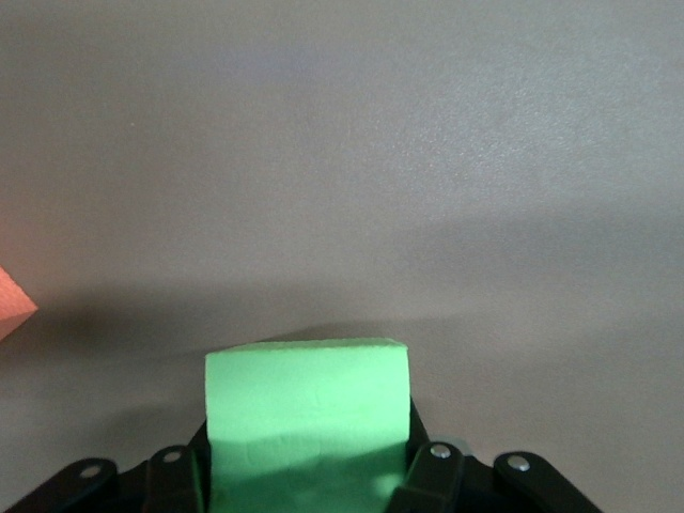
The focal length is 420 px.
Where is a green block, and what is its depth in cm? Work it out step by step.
Location: (307, 417)
Edges: (207, 425), (408, 425)
Size in pixels = 408 − 207 = 201 px
Physical size ≈ 5.7 cm
Depth = focal length × physical size ÷ size in pixels = 420 × 5.7 ÷ 201 = 11.9 cm
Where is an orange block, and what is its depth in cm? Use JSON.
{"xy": [17, 307], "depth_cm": 16.5}
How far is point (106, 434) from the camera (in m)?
0.18
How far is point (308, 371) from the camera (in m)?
0.12
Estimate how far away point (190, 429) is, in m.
0.18
